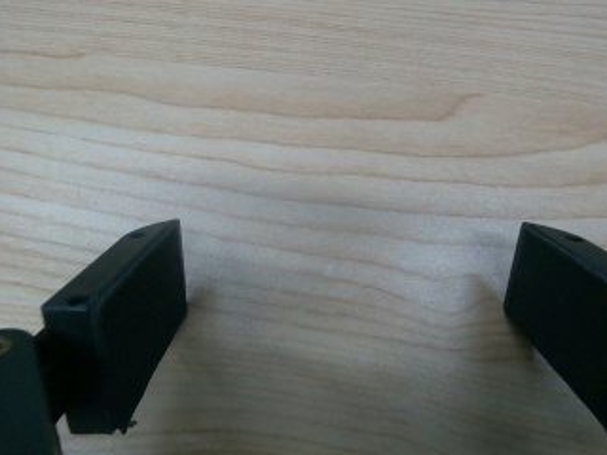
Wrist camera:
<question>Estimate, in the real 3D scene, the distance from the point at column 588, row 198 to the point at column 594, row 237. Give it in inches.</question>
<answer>Straight line: 0.5 inches.</answer>
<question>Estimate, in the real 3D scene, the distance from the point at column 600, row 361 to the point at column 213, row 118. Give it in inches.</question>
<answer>Straight line: 4.5 inches.</answer>
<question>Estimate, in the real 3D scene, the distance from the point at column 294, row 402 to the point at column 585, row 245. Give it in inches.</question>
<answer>Straight line: 2.7 inches.</answer>
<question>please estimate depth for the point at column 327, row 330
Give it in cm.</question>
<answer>Estimated at 10.2 centimetres.</answer>
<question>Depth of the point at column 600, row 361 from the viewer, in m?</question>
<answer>I'd say 0.066 metres.</answer>
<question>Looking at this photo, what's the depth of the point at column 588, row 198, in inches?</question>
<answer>It's roughly 4.6 inches from the lens.</answer>
